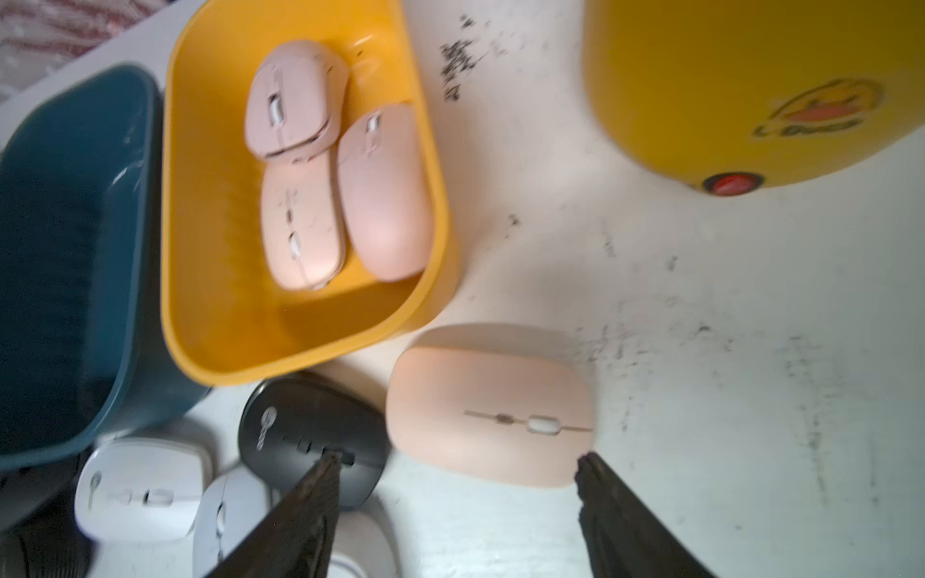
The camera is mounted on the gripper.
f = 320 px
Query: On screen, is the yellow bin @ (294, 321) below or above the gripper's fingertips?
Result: In the shot, the yellow bin @ (294, 321) is above the gripper's fingertips.
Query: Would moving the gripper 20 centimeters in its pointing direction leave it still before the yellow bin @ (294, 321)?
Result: no
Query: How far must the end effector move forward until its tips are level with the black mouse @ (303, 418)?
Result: Approximately 7.1 centimeters.
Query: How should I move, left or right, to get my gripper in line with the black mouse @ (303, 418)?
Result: I'd say left.
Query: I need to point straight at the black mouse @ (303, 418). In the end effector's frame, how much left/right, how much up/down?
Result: Move the gripper 9.0 centimeters to the left and 5.9 centimeters down.
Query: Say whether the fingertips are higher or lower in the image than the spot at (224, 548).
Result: The fingertips are higher in the image.
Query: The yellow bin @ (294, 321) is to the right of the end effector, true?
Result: no
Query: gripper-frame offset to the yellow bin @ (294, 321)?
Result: Measured from the fingertips in the tool frame, the yellow bin @ (294, 321) lies 11.5 centimeters to the left, 3.3 centimeters down and 12.6 centimeters forward.
